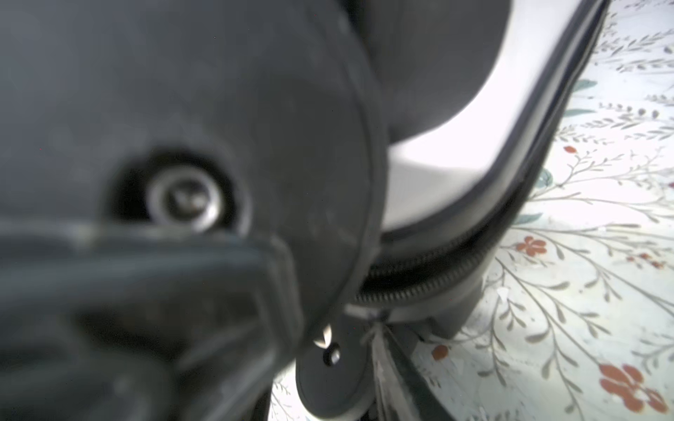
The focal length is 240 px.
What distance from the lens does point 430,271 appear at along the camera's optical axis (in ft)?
0.255

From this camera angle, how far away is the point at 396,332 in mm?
128

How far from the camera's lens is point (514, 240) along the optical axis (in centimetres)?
17.2

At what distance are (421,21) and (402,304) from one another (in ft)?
0.240

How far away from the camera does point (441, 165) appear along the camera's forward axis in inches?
2.49

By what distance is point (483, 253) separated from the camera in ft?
0.262

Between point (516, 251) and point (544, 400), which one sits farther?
point (516, 251)

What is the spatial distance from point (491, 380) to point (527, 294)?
0.055m

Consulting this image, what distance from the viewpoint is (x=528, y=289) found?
0.150m

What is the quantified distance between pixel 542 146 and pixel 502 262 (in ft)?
0.352

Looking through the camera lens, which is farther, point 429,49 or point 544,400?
point 544,400

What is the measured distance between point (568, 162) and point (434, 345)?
0.174m

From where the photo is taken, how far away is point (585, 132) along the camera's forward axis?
0.651ft

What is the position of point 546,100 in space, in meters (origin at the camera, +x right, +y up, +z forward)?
(0.078, 0.034, 0.083)

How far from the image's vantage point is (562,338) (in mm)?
129

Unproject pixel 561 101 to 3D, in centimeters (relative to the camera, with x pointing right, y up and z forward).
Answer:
(9.6, 3.9, 9.5)

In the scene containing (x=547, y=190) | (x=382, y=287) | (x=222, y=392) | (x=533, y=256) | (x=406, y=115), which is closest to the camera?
(x=222, y=392)

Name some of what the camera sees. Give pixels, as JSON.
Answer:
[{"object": "zipper band", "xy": [419, 280]}]
